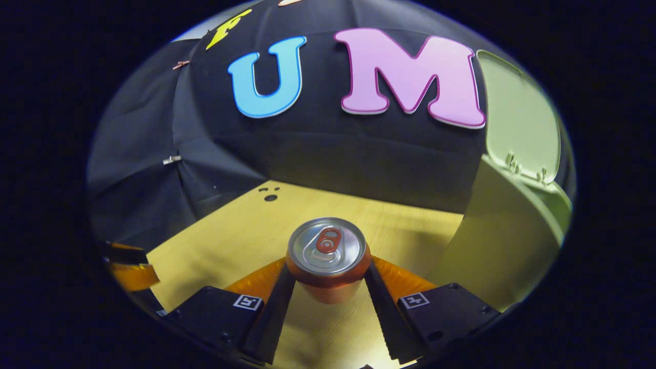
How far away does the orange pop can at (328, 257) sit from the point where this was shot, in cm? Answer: 11
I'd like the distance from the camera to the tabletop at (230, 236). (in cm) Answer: 42
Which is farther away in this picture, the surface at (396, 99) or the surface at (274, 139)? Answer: surface at (274, 139)
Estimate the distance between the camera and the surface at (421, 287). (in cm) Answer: 7
